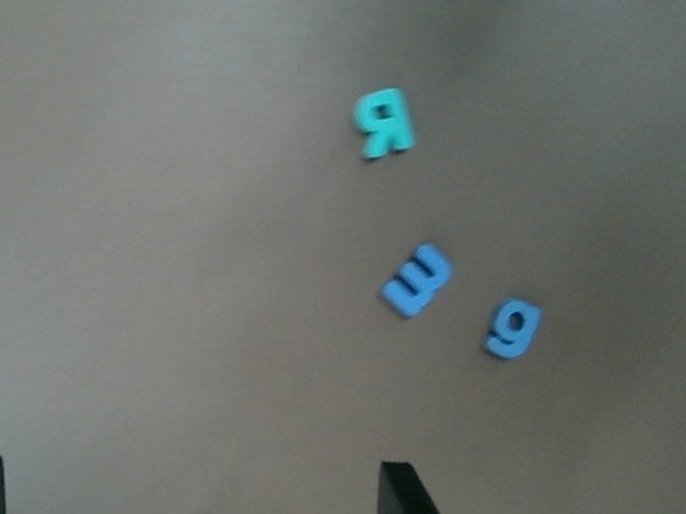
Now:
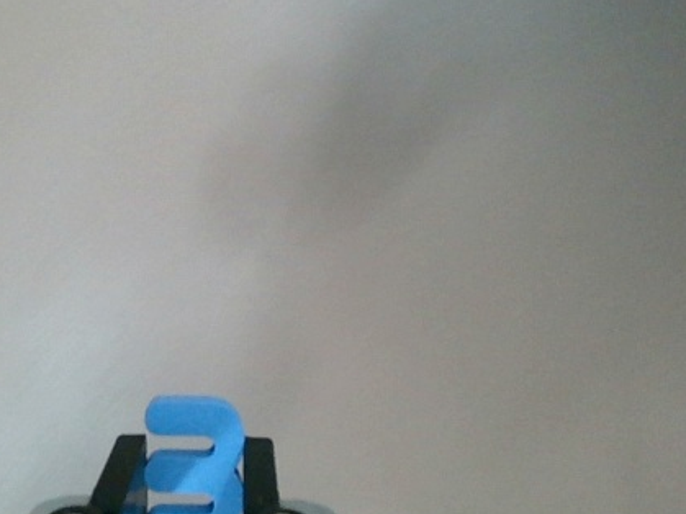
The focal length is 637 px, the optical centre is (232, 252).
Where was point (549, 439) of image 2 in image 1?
out of view
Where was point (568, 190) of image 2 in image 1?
[142, 372]
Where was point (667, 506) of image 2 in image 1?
out of view
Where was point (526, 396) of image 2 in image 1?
out of view
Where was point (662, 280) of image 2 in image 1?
[210, 454]
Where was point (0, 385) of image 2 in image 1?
out of view
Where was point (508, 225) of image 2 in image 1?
[91, 392]
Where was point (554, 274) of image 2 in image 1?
[125, 437]
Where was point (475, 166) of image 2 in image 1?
[69, 341]
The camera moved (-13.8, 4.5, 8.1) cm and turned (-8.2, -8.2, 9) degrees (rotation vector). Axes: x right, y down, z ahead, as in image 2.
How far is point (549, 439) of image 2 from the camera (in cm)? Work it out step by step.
Same point in image 1: out of view, so can't triangulate
Depth ≈ 29.5 cm
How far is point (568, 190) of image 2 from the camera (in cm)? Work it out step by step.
Same point in image 1: (142, 372)
Lens distortion: small
With the camera's turn undone = (142, 372) rotated by (8.2, 8.2, -9) degrees = (247, 284)
Parallax in x = 247 - 568 = -321 px
Pixels from centre = 247 - 232 = 15 px
Depth = (focal length · move right - pixels from centre · move ahead) / parallax = (637 · (-13.8) - 15 · 8.1) / (-321) = (-8790.6 - 121.5) / (-321) = -8912.1 / (-321) = 27.8 cm
